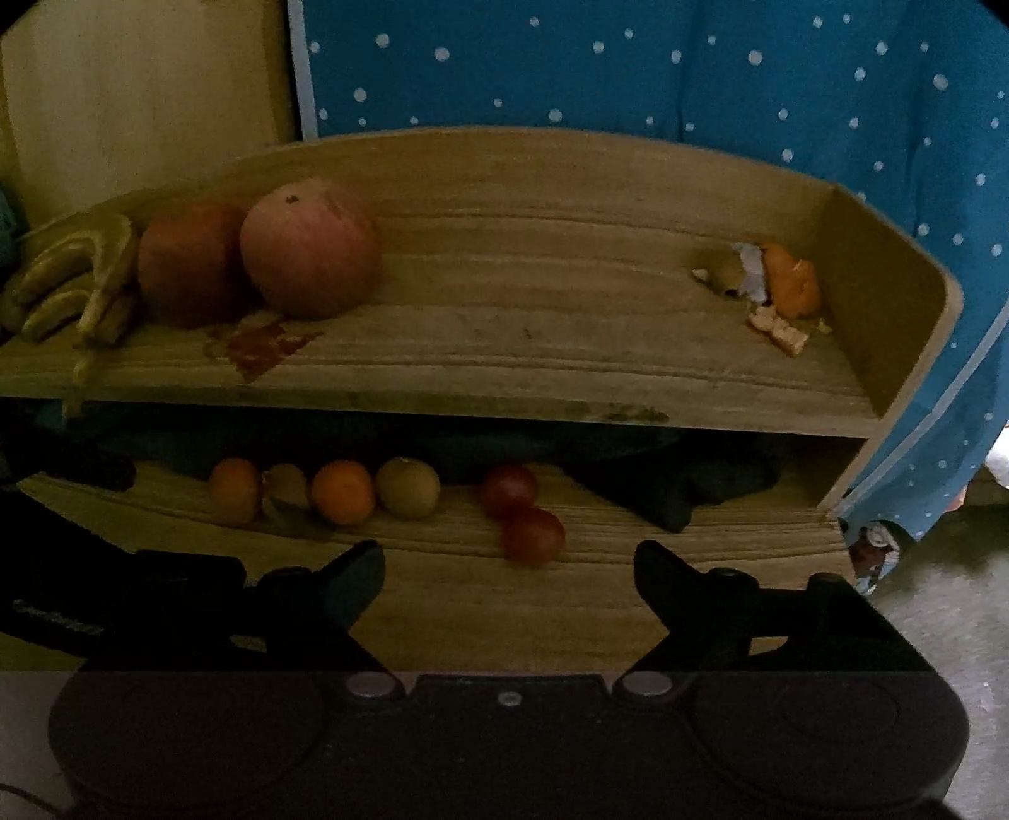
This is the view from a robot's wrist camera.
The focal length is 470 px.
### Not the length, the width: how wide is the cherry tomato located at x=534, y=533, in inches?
Around 1 inch across.

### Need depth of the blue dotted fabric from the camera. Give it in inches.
The depth is 6 inches.

